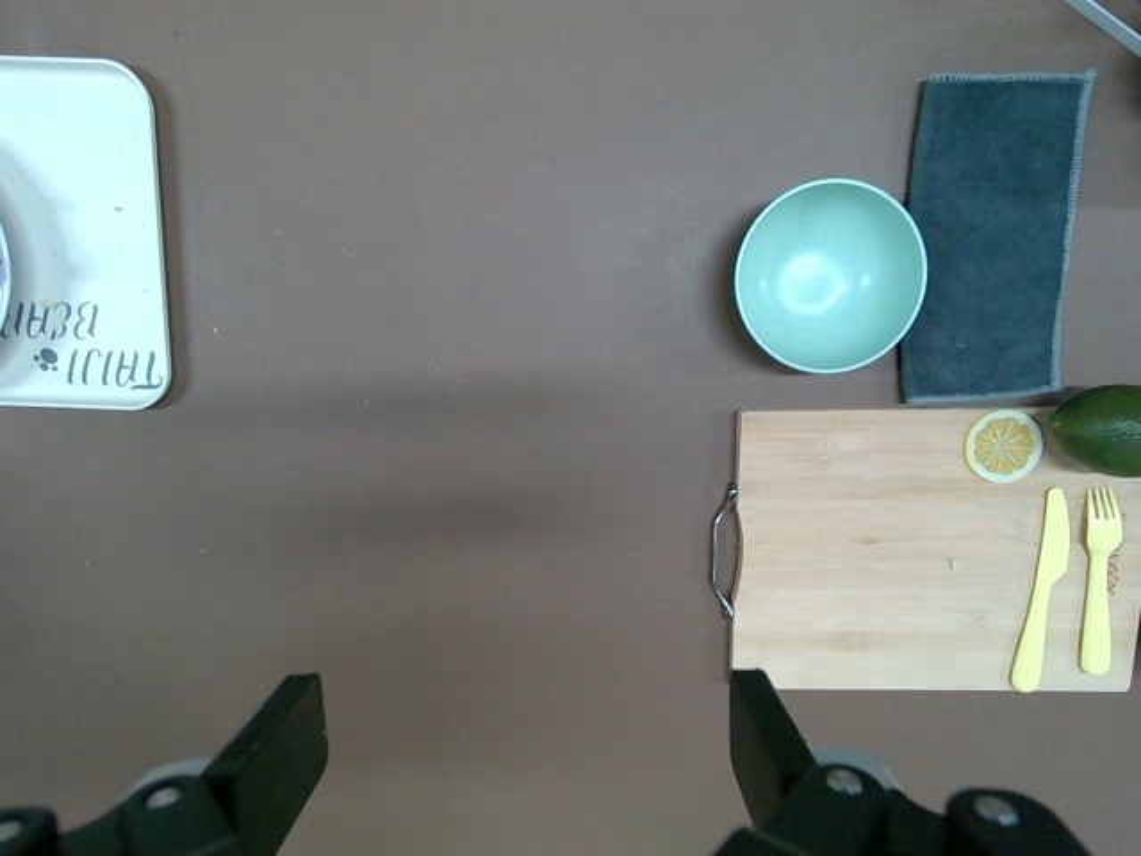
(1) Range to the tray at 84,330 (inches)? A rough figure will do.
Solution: About 22 inches.
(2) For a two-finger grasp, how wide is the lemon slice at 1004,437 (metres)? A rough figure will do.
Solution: I'd estimate 0.06 metres.
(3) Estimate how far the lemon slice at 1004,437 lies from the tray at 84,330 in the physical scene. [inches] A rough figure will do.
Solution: Close to 29 inches.
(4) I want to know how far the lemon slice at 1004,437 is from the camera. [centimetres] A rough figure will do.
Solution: About 53 centimetres from the camera.
